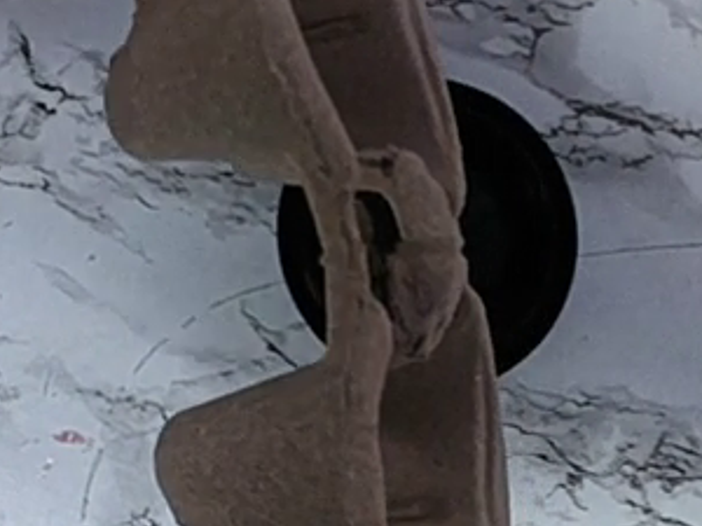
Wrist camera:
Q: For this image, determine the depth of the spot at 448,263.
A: approx. 12.5 cm
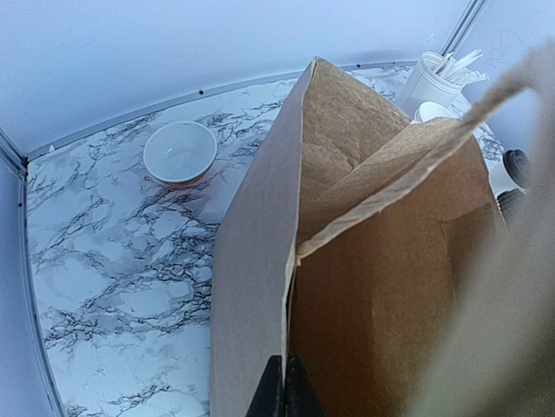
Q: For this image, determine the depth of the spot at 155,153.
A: approx. 43.5 cm
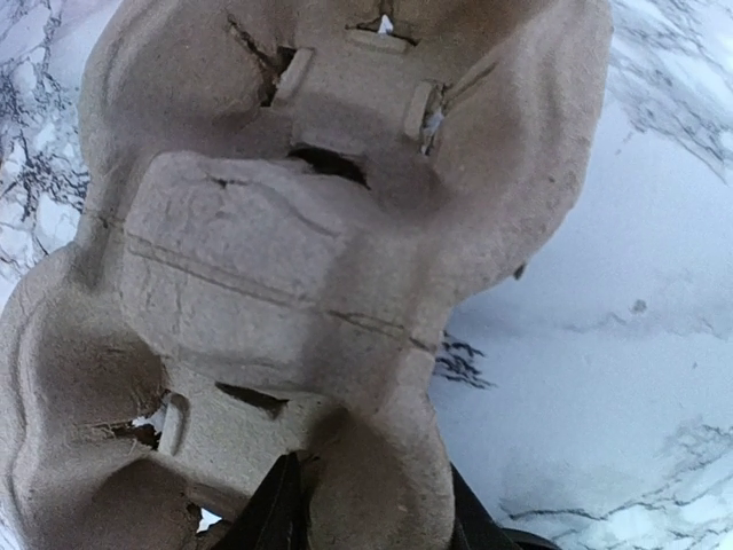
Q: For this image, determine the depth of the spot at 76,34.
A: approx. 13.6 cm
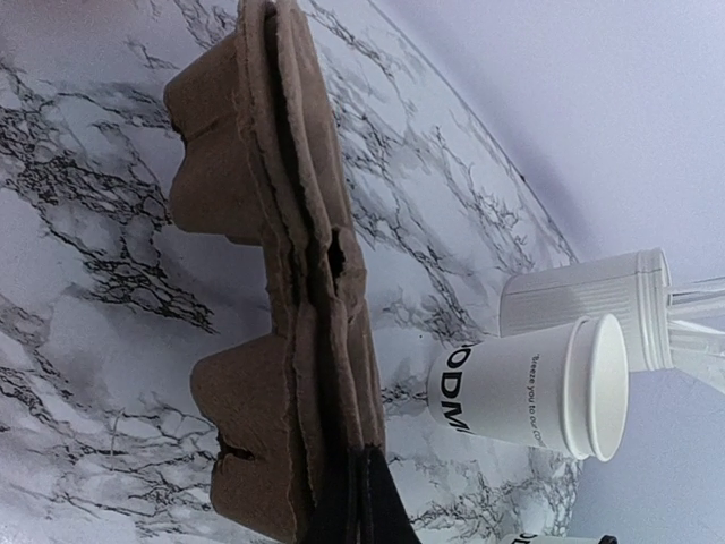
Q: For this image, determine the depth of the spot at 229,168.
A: approx. 10.8 cm
